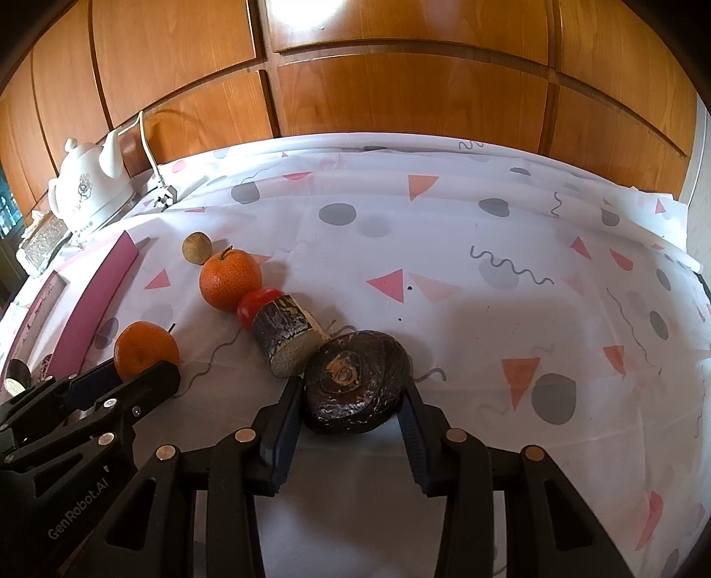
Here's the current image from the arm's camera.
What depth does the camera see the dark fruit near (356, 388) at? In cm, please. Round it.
10

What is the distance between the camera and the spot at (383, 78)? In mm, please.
253

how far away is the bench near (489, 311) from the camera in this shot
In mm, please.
147

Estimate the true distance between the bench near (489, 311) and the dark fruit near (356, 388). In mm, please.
97

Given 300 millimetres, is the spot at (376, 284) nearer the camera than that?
yes

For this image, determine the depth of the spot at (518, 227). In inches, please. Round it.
8

